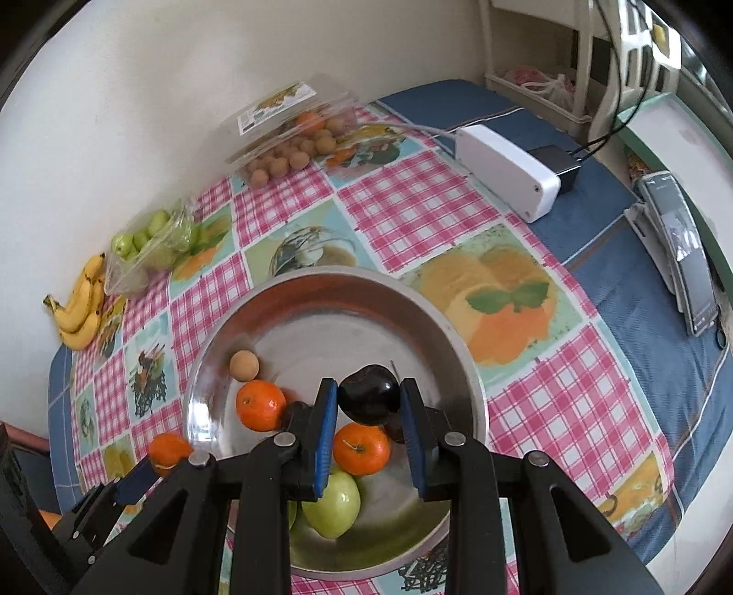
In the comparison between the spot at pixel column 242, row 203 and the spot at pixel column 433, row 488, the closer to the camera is the spot at pixel column 433, row 488.
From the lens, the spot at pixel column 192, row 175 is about 35.4 centimetres away.
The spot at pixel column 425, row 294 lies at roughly 22.1 centimetres from the camera.
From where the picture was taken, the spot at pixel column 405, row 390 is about 10.7 centimetres away.
